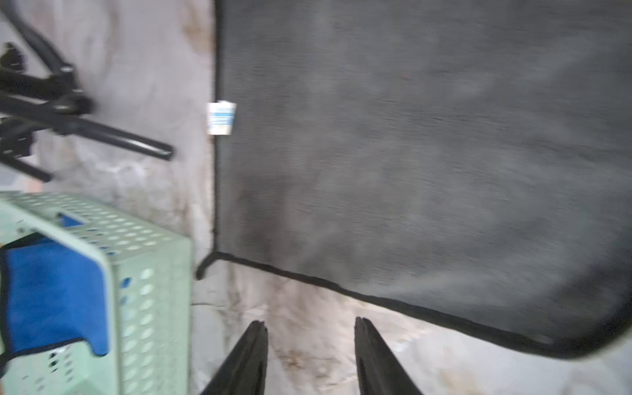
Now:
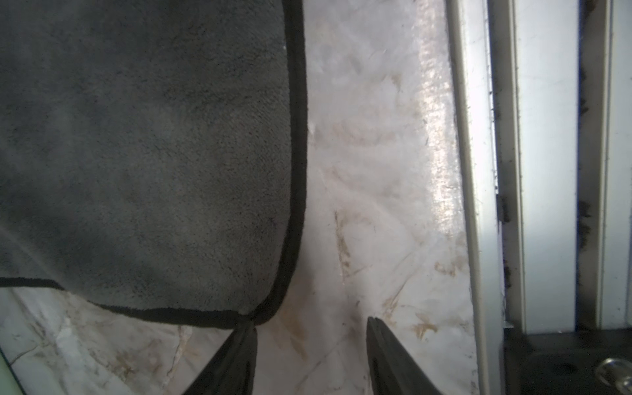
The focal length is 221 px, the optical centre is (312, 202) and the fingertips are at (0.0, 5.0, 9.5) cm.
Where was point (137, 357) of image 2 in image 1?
[309, 360]
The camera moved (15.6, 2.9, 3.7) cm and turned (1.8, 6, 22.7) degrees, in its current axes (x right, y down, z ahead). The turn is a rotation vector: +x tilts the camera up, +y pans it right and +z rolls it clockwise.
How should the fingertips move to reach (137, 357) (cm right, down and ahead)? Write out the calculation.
Same point in image 1: (309, 360)
Lens distortion: small
With the camera's turn undone = (309, 360) rotated by (-1.8, -6, -22.7) degrees = (350, 362)
Disparity in x = 350 - 137 = 213 px
Pixels from centre = 350 - 312 = 38 px
Depth = (focal length * move right - pixels from centre * move ahead) / disparity = (221 * 15.6 - 38 * 3.7) / 213 = (3447.6 - 140.6) / 213 = 3307 / 213 = 15.5 cm
Right of the camera: about -12.3 cm
Down from the camera: about 10.1 cm
Offset = (right, down, depth) - fingertips = (-12.3, 10.1, 15.5) - (0.0, 5.0, 9.5) = (-12.3, 5.1, 6.0) cm
Between the fingers? no
